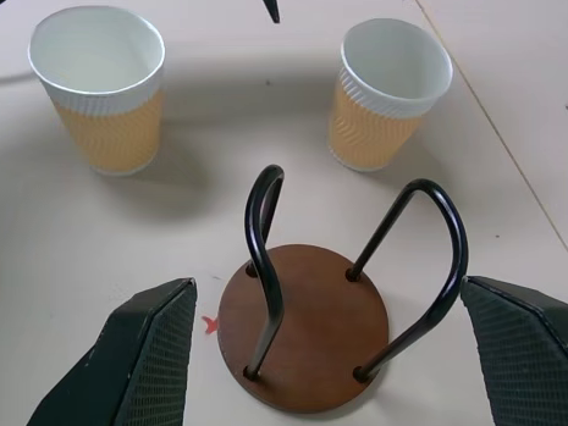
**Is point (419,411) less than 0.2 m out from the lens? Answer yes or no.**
No.

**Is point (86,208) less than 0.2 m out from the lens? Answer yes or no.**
No.

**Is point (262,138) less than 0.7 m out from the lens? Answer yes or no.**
Yes.

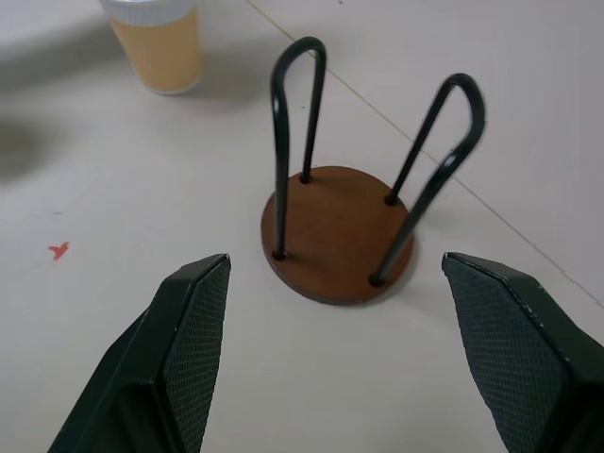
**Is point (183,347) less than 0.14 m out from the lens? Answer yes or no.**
Yes.

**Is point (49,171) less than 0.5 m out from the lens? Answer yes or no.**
Yes.

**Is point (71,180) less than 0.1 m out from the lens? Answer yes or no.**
No.

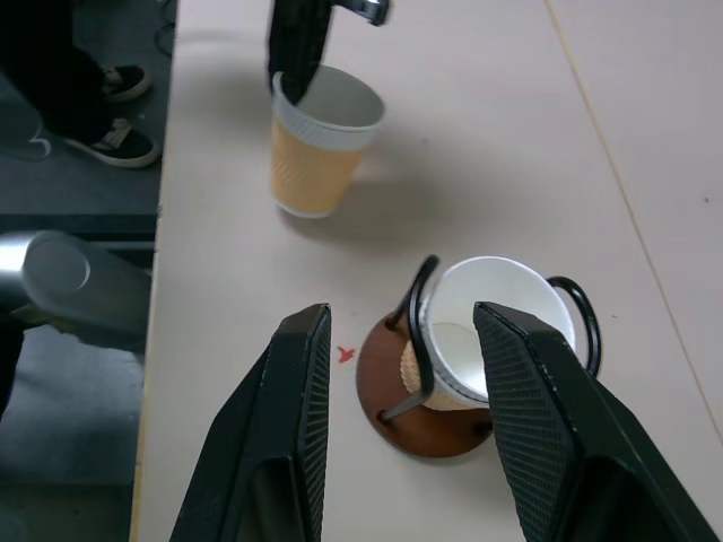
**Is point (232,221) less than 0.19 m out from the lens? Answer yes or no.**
No.

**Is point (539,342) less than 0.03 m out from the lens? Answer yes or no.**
No.

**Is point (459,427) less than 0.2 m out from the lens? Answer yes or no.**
No.

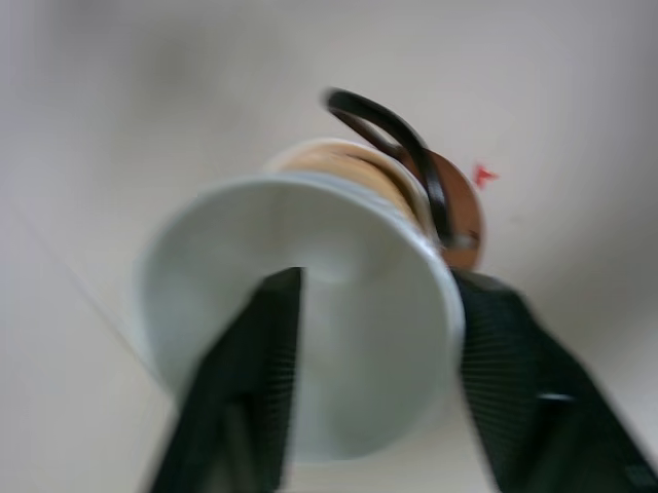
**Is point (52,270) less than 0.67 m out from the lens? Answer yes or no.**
Yes.

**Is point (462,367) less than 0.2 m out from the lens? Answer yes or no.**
Yes.

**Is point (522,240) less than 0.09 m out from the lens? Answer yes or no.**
No.

